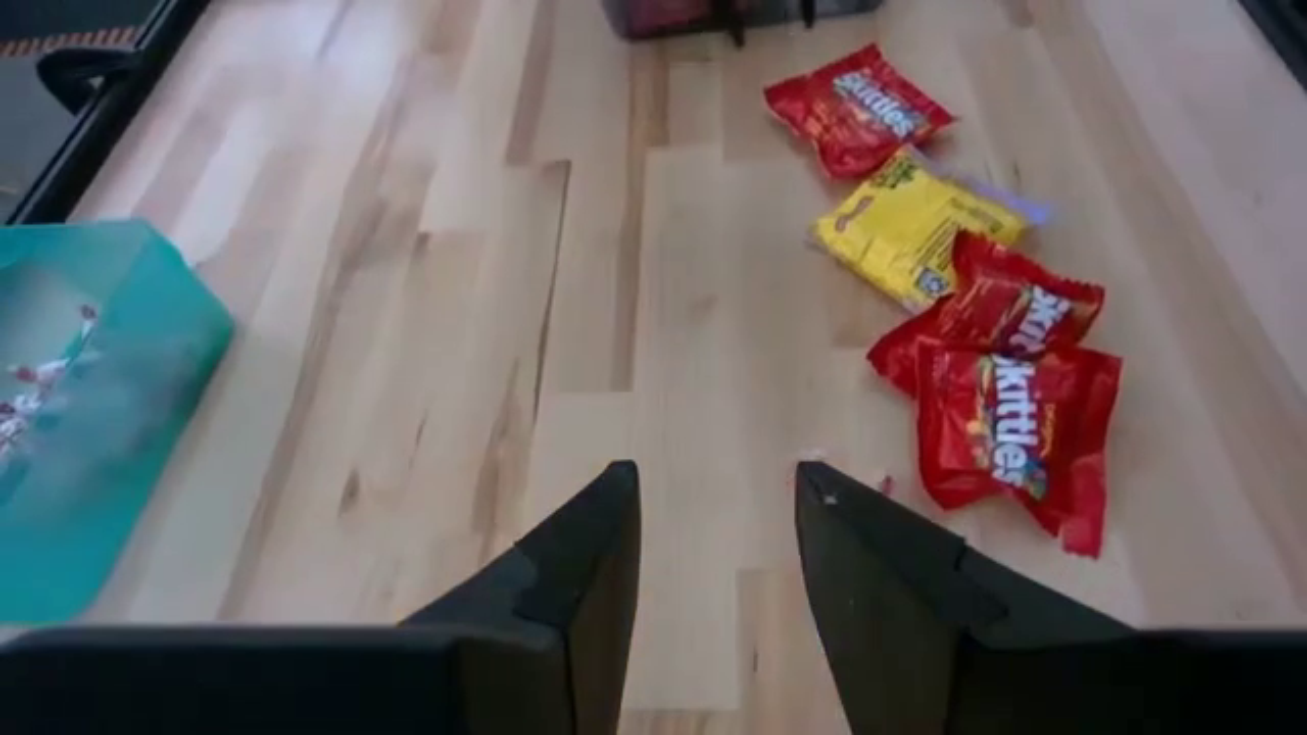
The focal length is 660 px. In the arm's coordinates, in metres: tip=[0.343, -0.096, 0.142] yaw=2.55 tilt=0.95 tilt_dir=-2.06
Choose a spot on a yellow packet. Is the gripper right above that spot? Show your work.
Yellow packet: at (913, 225)
Spot straight below the gripper: (754, 659)
Error right in the picture ≈ 0.085 m
Error up in the picture ≈ 0.170 m
Picture right, in the arm's axes = (cos(yaw), sin(yaw)) = (cos(2.55), sin(2.55)) = (-0.830, 0.558)
Picture up, in the arm's axes = (-sin(yaw), cos(yaw)) = (-0.558, -0.830)
Move = error right × picture right + error up × picture up = 0.085 × (-0.830, 0.558) + 0.170 × (-0.558, -0.830) = (-0.165, -0.094) m
Target = tip + move = (0.343, -0.096) + (-0.165, -0.094) = (0.178, -0.190) m
Distance to move = √((-0.165)² + (-0.094)²) = 0.190 m
Lined up (within 0.02 m)? 0.190 ≥ 0.02, so no
